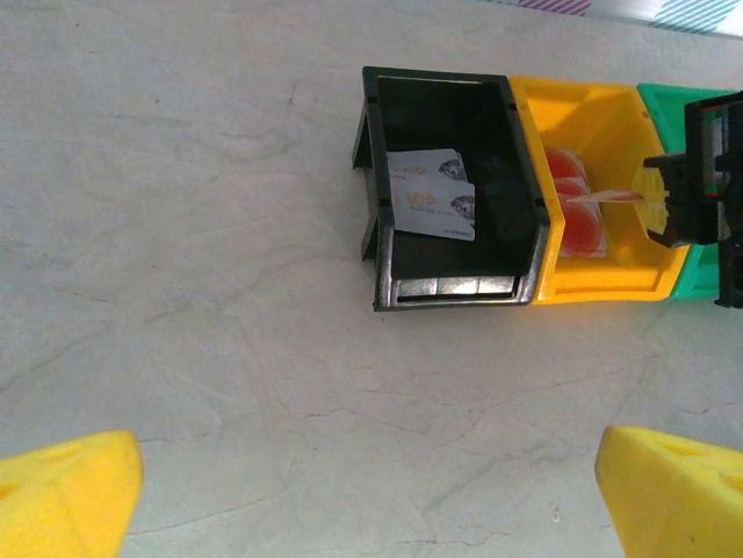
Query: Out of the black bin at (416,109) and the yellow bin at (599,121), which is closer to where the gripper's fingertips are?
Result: the black bin
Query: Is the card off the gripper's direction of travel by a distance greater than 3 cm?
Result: yes
